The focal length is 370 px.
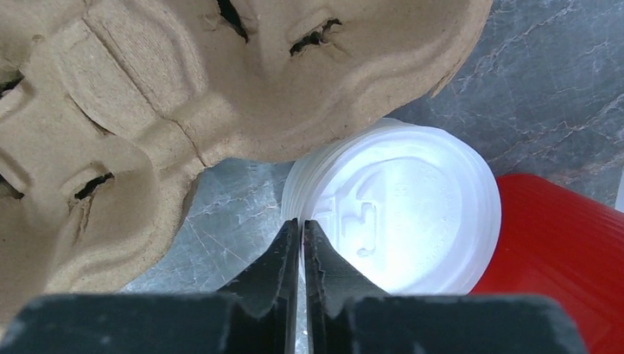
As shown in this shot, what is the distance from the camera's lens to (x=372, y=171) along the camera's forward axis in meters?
0.153

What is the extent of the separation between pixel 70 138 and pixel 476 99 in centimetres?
19.9

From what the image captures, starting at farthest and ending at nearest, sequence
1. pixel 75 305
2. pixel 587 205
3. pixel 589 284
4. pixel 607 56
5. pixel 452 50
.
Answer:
pixel 607 56, pixel 587 205, pixel 589 284, pixel 452 50, pixel 75 305

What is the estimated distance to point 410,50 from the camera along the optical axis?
0.114 meters

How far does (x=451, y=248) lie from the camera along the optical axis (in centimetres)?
16.8

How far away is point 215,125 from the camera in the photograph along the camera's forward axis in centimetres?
11.5

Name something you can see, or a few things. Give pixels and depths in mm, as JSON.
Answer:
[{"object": "lids", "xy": [398, 210], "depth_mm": 163}]

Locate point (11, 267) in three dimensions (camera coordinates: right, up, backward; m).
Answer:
(-0.110, -0.033, -0.132)

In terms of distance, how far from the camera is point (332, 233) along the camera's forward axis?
0.526 ft

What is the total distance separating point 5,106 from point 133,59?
0.230 feet

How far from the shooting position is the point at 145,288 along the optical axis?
207 mm

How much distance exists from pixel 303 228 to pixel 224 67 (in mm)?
60

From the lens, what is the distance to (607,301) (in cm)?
13.6

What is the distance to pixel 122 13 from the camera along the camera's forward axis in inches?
3.77

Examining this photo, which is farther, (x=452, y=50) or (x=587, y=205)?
(x=587, y=205)

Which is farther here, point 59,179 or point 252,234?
point 252,234

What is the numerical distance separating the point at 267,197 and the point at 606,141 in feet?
0.695

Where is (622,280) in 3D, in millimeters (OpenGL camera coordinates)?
(114, -38, -137)
